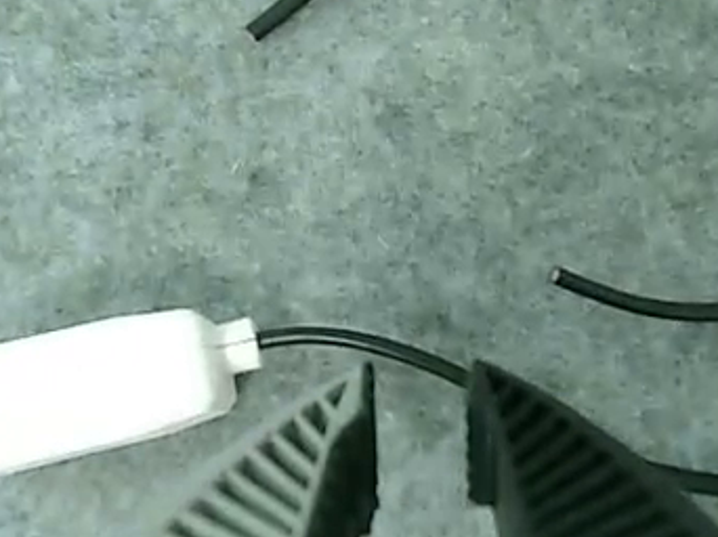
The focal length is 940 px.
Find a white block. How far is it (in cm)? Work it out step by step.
Location: (59, 389)
Edges: (72, 328), (100, 451)
Size in the image = √((100 − 72)² + (451 − 328)²) = 126 px
Actual size ≈ 2.2 cm
Distance = focal length × actual size / size in the image = 940 × 2.2 / 126 = 16.4 cm
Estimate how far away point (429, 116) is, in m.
0.20
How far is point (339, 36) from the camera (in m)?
0.21
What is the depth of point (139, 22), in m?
0.21
